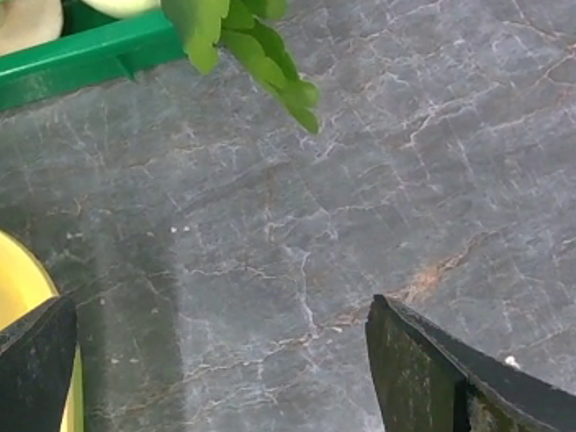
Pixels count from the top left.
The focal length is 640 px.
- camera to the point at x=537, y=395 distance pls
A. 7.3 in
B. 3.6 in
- B
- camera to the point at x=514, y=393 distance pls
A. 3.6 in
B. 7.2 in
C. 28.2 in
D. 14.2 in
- A
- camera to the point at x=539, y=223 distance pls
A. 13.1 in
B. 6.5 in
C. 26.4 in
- A
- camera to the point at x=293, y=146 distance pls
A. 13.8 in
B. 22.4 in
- A
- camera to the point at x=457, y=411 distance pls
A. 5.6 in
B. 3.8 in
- B
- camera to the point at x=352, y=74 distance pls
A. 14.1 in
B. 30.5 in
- A
